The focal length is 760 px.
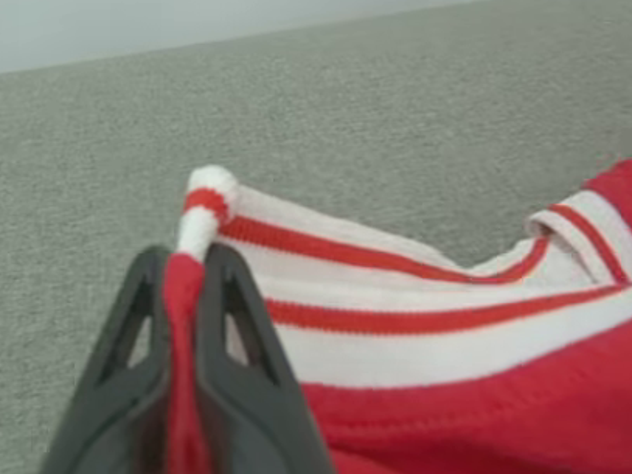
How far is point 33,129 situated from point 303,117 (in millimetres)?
112

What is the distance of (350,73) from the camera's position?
1.075ft

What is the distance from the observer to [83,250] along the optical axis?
0.232m

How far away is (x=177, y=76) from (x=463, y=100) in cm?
12.3

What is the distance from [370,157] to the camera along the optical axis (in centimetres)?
26.9

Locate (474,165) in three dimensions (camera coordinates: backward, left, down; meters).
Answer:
(-0.263, -0.050, -0.024)

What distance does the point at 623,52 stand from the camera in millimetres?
332

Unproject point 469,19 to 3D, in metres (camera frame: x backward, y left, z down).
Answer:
(-0.379, -0.070, -0.103)

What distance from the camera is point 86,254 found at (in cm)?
23.0

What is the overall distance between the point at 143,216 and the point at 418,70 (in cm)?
14.2

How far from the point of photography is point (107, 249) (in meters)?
0.231

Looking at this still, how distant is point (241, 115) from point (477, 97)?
90 mm

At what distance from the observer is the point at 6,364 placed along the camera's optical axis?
19.5 centimetres

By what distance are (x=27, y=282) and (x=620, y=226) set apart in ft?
0.548

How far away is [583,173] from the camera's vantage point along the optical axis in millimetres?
259

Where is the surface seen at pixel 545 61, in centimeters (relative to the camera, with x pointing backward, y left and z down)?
(-32.7, -9.0, -7.1)

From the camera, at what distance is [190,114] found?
0.302m

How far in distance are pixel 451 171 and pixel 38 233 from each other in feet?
0.452
